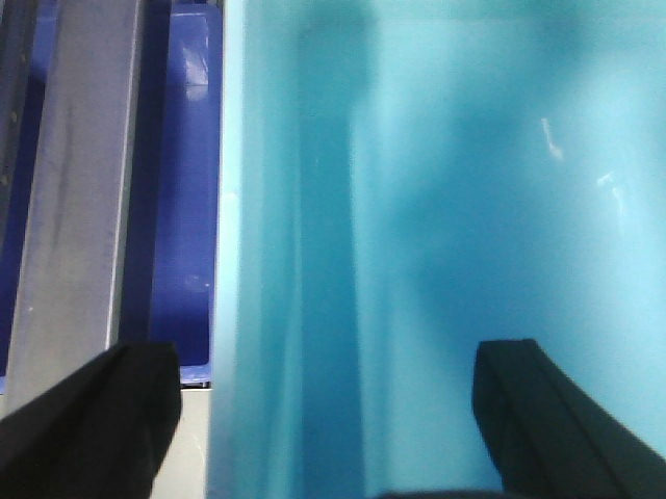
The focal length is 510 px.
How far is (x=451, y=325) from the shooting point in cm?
20.0

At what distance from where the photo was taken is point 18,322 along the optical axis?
189mm

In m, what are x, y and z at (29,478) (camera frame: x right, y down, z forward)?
(-0.039, 0.034, 0.070)

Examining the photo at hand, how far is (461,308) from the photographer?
0.201 metres

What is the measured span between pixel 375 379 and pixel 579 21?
17.5 centimetres

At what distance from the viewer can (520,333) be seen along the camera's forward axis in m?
0.196

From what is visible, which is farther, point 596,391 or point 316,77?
point 316,77

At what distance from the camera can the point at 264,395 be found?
0.152 metres

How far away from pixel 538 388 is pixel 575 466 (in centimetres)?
2.0

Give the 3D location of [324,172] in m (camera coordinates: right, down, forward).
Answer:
(0.002, -0.024, 0.224)

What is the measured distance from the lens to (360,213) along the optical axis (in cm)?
21.3

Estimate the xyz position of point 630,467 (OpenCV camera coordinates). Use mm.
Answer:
(43, 33, 71)

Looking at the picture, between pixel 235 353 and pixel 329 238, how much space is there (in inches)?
3.74

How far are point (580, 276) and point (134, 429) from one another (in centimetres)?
18.3

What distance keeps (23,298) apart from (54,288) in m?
0.012

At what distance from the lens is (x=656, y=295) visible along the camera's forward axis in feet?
0.676

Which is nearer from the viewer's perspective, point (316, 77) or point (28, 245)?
point (28, 245)

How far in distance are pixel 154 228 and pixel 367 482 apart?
0.136 metres

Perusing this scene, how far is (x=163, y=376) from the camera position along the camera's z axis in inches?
3.94

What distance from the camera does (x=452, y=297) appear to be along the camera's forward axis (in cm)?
20.2
